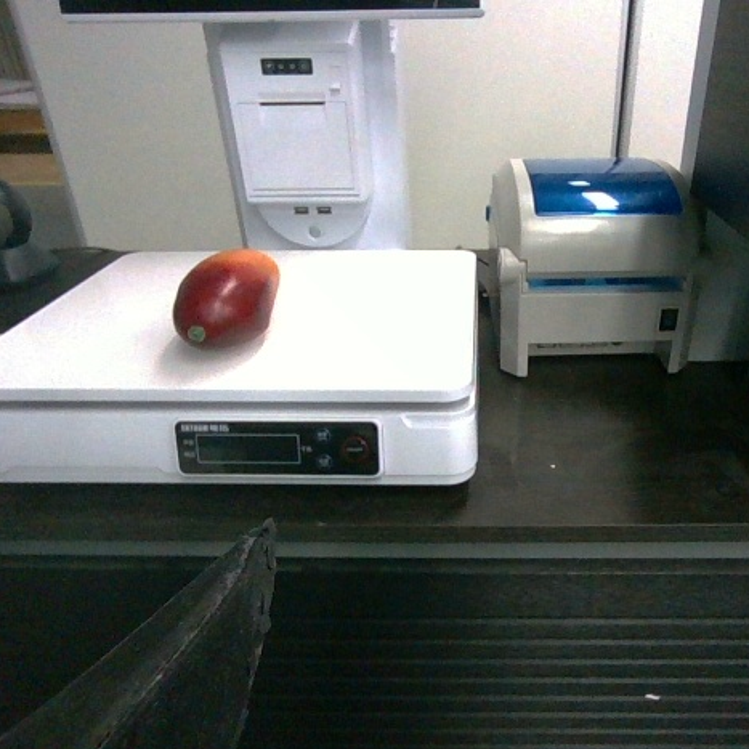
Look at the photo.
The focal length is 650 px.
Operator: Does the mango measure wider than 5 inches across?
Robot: no
